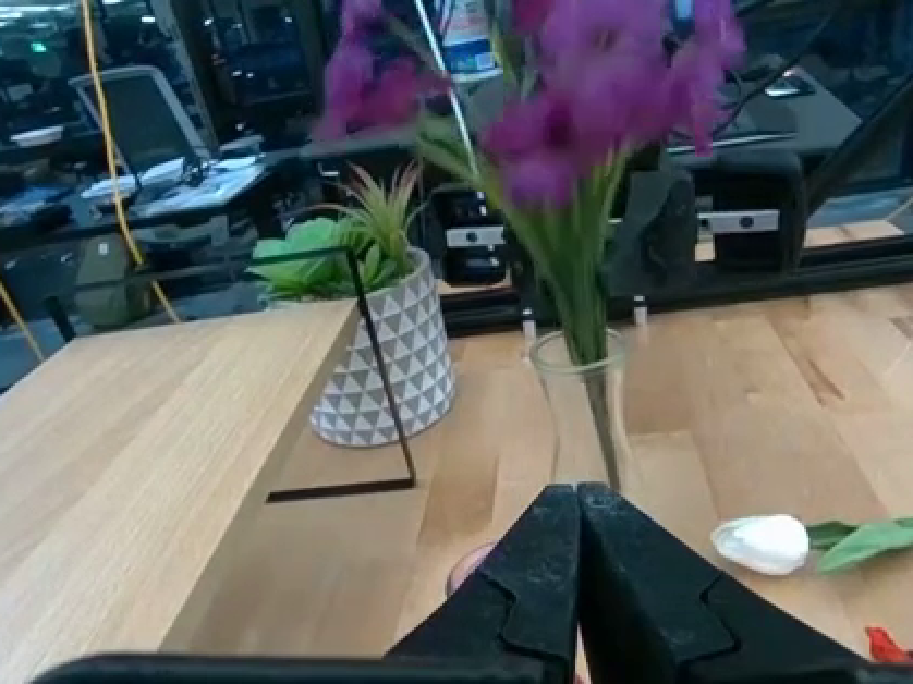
[request] The white tulip — depth?
a) 11.4 cm b) 36.9 cm c) 6.4 cm d) 20.6 cm
[reply] b
[request] Before I do anything, I need to know how wide the white tulip is.
a) 1.5 cm b) 5.7 cm c) 2.9 cm d) 11.3 cm
[reply] c
